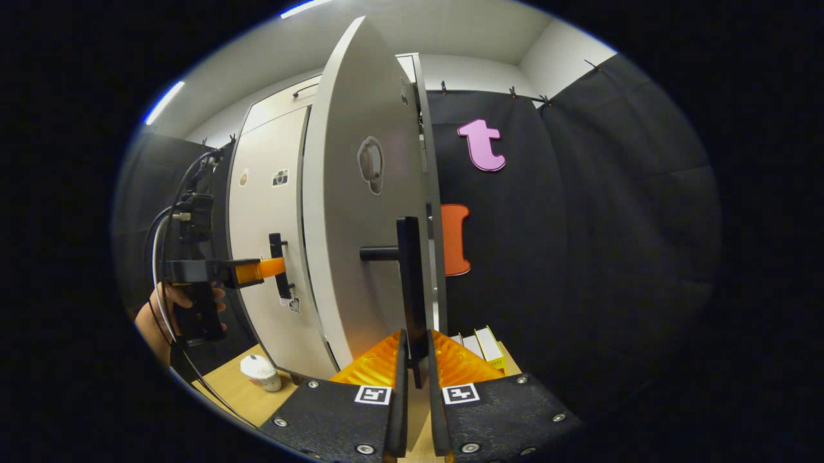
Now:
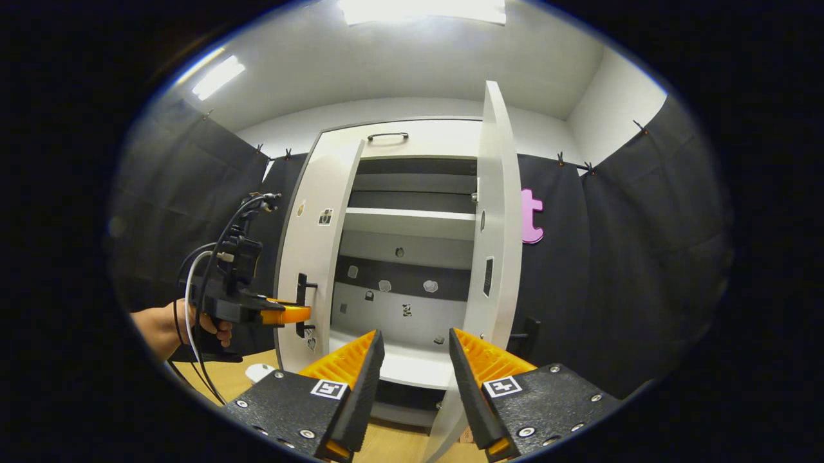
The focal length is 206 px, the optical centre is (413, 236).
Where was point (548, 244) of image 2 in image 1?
[512, 171]
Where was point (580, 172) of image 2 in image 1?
[537, 104]
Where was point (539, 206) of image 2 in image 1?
[496, 134]
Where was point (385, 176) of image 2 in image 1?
hidden
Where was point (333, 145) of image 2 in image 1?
[265, 112]
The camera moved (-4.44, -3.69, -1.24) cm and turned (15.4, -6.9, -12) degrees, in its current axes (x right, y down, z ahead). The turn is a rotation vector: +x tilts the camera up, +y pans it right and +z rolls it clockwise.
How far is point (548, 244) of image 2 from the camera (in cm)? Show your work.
Match in image 1: (512, 171)
Lens distortion: too large to triangulate
Depth ≈ 76.7 cm
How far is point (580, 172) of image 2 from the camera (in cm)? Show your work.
Match in image 1: (537, 104)
Lens distortion: too large to triangulate
Depth ≈ 88.4 cm
